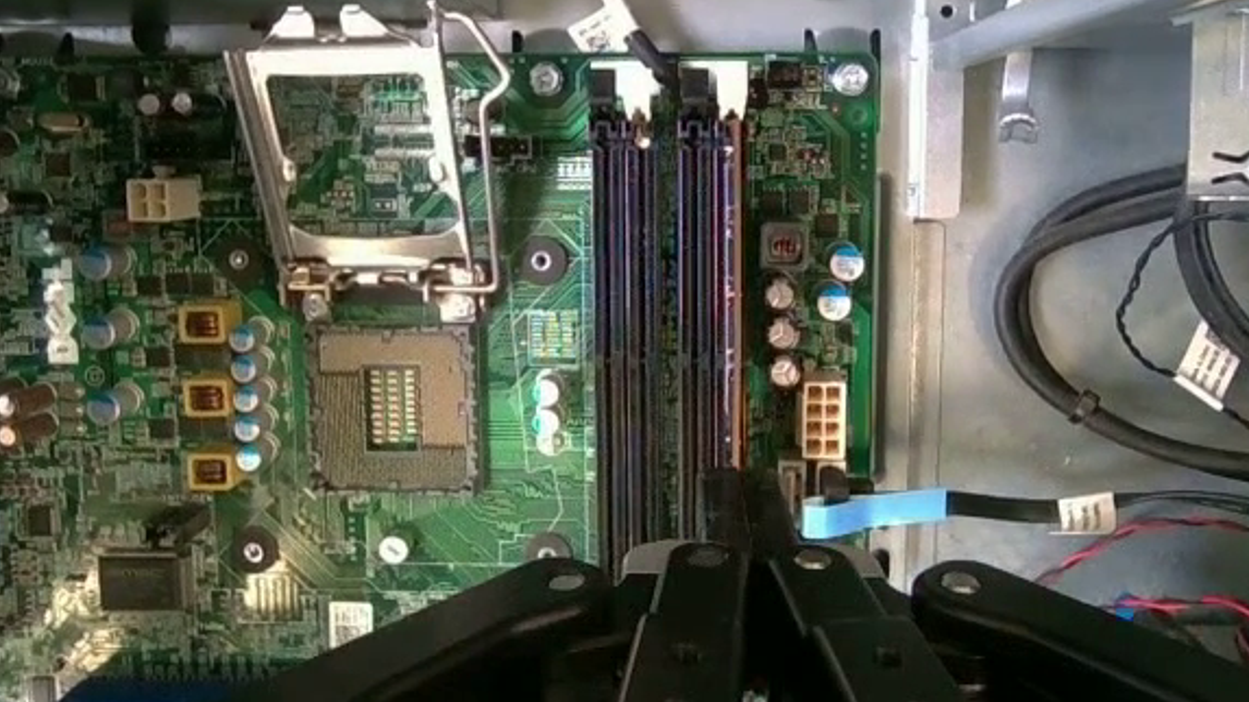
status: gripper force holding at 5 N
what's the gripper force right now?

5 N

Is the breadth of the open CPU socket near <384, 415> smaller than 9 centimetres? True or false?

True.

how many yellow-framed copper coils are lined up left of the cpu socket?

three

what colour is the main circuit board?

green

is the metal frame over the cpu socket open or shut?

open

